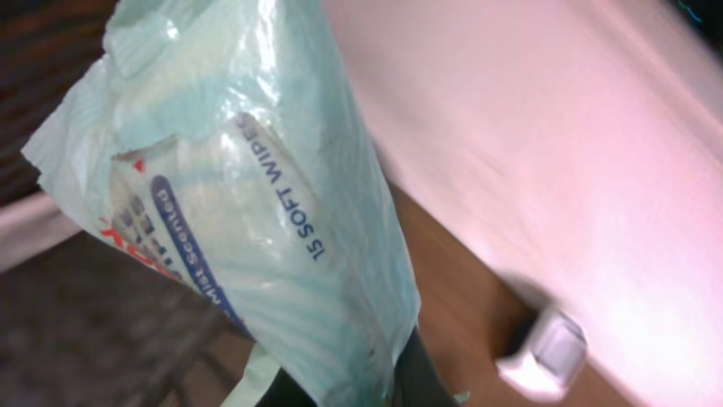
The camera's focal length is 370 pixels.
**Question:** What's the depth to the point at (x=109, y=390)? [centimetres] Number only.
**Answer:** 36.1

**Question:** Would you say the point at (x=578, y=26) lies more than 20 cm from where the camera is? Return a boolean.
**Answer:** true

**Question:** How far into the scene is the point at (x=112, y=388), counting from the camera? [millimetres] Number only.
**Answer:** 362

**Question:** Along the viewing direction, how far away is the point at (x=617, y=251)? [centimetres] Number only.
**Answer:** 47.0

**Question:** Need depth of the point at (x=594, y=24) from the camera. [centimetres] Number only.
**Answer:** 30.7

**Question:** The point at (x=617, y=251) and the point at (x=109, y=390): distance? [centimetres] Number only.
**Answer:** 60.4

